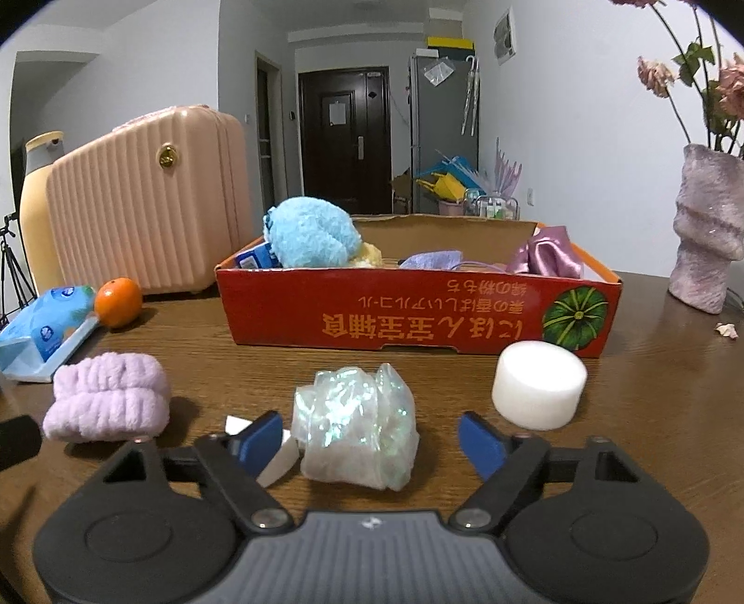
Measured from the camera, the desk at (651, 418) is 18.2 centimeters away.
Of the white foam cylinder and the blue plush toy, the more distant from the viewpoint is the blue plush toy.
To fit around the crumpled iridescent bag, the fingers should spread 5.7 centimeters.
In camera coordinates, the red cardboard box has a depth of 25.2 centimeters.
